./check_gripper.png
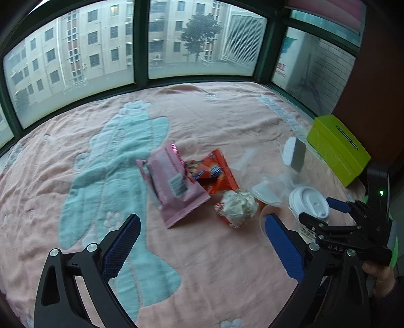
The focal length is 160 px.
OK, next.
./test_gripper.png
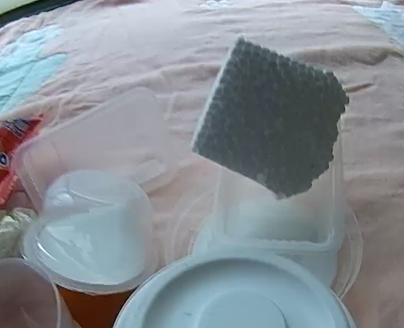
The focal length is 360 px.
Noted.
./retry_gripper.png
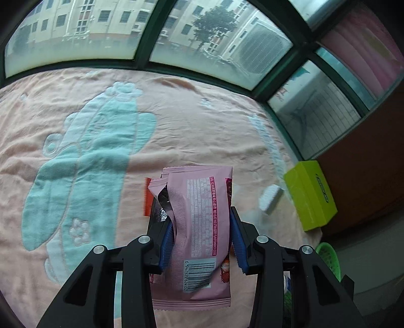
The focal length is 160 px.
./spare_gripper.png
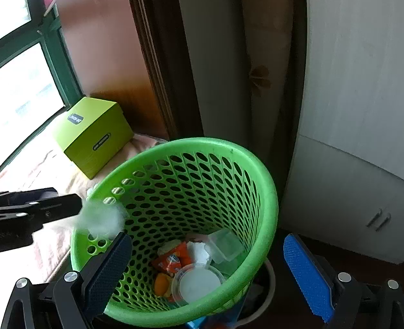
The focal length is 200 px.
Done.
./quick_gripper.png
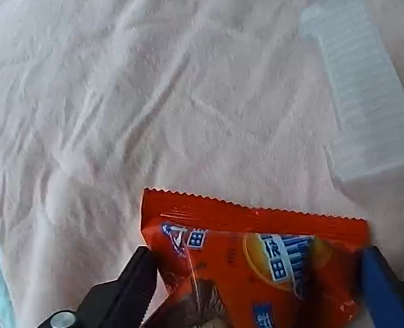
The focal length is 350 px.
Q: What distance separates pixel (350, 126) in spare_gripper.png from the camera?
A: Approximately 35.0 cm.
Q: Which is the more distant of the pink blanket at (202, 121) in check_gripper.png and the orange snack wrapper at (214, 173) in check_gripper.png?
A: The pink blanket.
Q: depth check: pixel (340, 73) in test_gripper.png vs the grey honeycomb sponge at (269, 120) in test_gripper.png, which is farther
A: Pixel (340, 73) in test_gripper.png.
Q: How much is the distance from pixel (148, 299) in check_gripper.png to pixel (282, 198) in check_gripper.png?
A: Approximately 28.0 cm.
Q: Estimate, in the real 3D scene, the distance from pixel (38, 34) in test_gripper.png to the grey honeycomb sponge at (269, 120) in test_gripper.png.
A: Approximately 45.5 cm.
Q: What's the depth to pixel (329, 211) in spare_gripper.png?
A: Approximately 56.0 cm.
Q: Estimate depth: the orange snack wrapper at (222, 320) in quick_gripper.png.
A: Approximately 8.8 cm.
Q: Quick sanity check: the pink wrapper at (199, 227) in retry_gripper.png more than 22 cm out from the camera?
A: No.
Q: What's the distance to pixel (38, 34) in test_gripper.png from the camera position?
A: Approximately 47.4 cm.
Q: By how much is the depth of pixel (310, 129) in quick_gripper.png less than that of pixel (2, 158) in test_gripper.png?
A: 5.8 cm.
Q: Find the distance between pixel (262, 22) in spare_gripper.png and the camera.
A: Approximately 39.0 cm.
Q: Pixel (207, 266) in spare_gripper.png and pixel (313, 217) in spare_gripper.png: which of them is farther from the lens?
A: Pixel (313, 217) in spare_gripper.png.
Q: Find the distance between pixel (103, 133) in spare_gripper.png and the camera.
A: Approximately 35.0 cm.
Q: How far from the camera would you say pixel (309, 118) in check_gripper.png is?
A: Approximately 52.9 cm.
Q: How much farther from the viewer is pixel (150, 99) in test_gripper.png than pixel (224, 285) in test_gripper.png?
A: Approximately 16.9 cm.
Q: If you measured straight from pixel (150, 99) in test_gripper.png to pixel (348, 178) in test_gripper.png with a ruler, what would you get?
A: Approximately 16.6 cm.
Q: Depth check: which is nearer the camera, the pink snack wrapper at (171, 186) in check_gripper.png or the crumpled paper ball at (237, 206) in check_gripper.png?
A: The crumpled paper ball.
